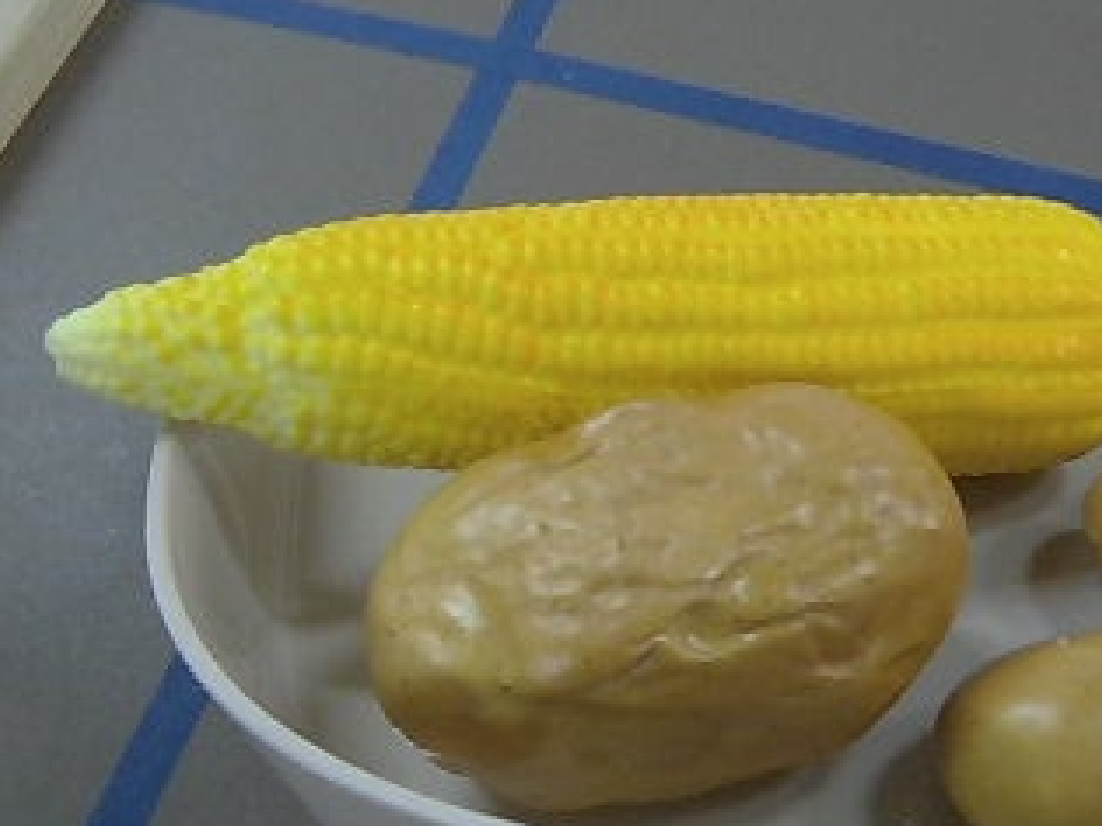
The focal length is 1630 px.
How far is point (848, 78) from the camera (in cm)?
37.5
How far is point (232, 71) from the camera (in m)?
0.374
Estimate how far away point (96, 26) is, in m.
0.379
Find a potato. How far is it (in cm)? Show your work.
Location: (673, 596)
Endpoints: (367, 648), (968, 548)
Size in pixels = √((968 - 367)² + (648 - 548)²) = 609 px
Real size ≈ 8.4 cm
Distance from the camera = focal length × real size / size in pixels = 1630 × 8.4 / 609 = 22.5 cm
